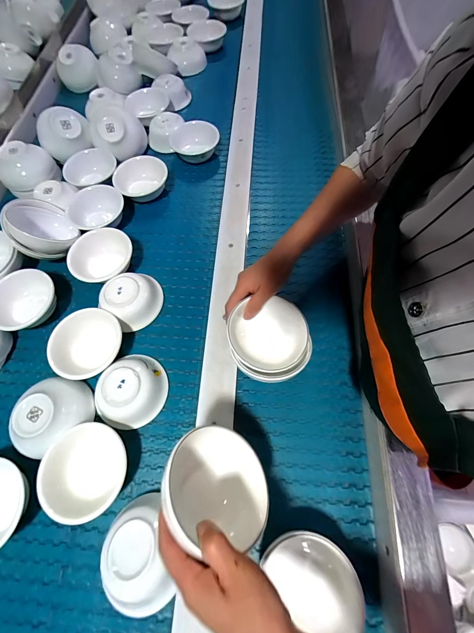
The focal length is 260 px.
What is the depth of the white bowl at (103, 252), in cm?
49.5
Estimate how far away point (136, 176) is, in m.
0.55
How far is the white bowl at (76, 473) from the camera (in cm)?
36.2
